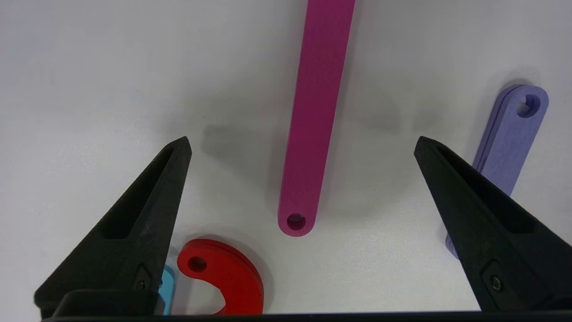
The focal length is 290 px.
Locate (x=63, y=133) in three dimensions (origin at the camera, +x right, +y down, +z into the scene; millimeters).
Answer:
(-104, -12, 135)

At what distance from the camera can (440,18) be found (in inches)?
4.77

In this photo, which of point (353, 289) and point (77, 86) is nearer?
point (77, 86)

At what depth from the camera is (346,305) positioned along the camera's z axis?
0.533 feet

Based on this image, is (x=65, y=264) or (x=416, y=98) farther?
(x=416, y=98)

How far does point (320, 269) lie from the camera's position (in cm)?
15.6

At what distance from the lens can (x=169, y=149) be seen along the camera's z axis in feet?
0.352

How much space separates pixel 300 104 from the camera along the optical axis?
0.122m

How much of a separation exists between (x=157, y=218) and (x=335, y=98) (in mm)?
82

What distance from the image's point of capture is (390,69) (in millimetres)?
127

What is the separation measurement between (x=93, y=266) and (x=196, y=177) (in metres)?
0.076

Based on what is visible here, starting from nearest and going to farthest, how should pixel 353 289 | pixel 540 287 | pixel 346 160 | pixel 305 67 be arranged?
pixel 540 287
pixel 305 67
pixel 346 160
pixel 353 289

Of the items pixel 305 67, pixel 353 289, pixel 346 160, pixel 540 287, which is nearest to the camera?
pixel 540 287

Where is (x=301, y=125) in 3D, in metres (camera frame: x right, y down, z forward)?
(0.008, -0.014, 0.125)

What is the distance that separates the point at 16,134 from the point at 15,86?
0.89 inches

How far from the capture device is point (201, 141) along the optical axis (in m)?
0.136

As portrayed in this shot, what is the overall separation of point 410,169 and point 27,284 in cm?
21.5

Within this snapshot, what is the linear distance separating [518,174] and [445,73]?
2.30 inches

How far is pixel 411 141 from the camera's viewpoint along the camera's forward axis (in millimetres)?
136

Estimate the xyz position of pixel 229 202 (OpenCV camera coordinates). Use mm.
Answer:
(-27, 22, 145)

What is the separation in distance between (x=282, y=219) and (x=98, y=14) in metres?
0.120

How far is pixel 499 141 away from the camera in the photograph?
5.02 inches
